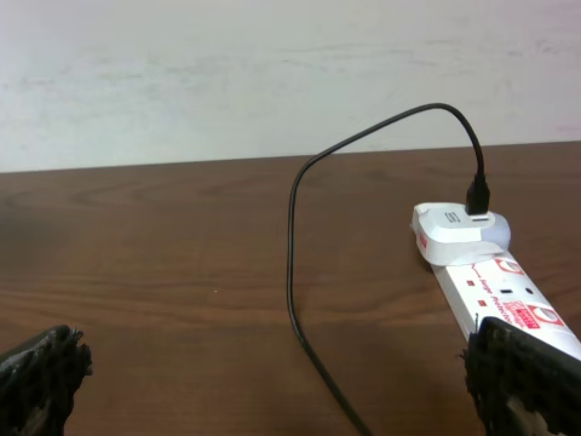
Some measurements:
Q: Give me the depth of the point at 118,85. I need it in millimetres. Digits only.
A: 558
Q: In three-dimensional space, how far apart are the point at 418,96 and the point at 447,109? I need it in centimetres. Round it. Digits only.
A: 4
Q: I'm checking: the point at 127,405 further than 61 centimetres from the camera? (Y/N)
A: N.
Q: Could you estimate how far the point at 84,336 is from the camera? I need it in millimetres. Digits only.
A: 319
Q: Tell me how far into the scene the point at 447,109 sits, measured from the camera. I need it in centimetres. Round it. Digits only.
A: 57
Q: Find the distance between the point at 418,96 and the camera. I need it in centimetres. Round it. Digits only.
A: 57
